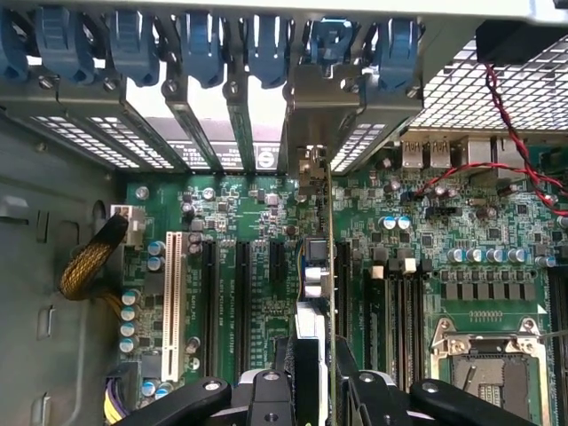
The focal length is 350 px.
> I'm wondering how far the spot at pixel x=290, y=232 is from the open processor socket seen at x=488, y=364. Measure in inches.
6.0 inches
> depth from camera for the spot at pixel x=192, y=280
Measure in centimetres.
21.8 centimetres
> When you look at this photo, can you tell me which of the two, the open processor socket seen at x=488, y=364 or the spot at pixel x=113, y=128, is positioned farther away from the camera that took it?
the open processor socket seen at x=488, y=364
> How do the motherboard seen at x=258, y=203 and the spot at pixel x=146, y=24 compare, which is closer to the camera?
the spot at pixel x=146, y=24
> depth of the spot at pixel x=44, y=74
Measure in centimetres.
11.2 centimetres
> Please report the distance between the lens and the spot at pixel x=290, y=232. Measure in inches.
8.8 inches
